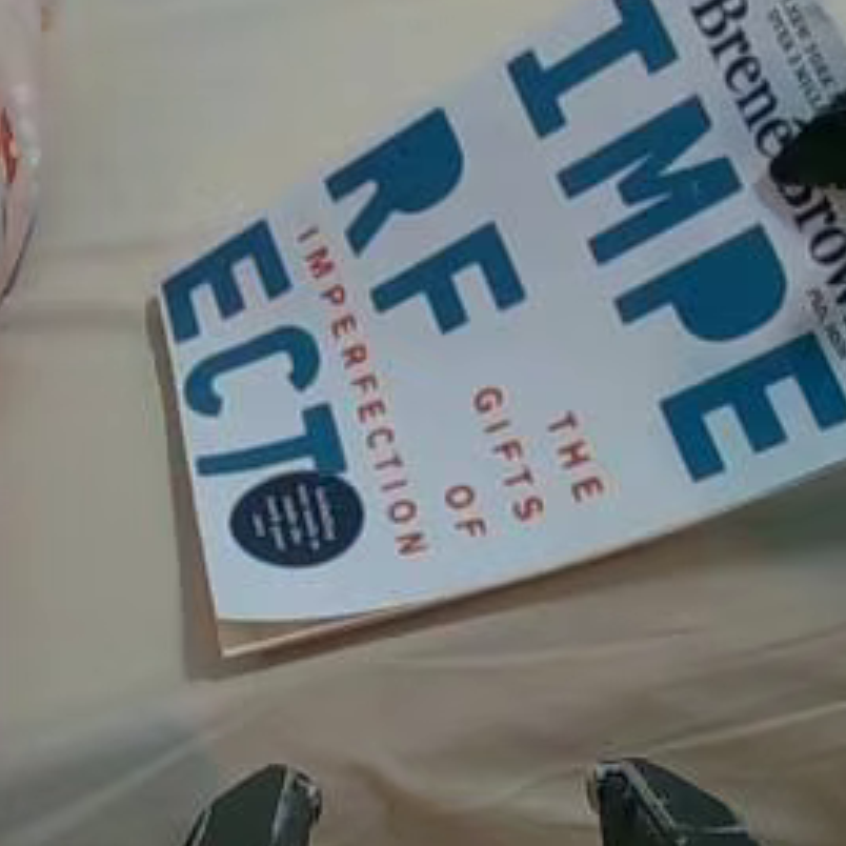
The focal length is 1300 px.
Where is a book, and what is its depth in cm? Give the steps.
Pixel: (566, 351)
Endpoints: (185, 508), (798, 187)
Size in pixels = sqrt((798 - 185)**2 + (508 - 187)**2) = 692 px
True size ~ 17.9 cm
Distance = focal length * true size / size in pixels = 1300 * 17.9 / 692 = 33.6 cm
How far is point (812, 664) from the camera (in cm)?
36.2
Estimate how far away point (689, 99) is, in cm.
32.9
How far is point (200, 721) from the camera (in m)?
0.336
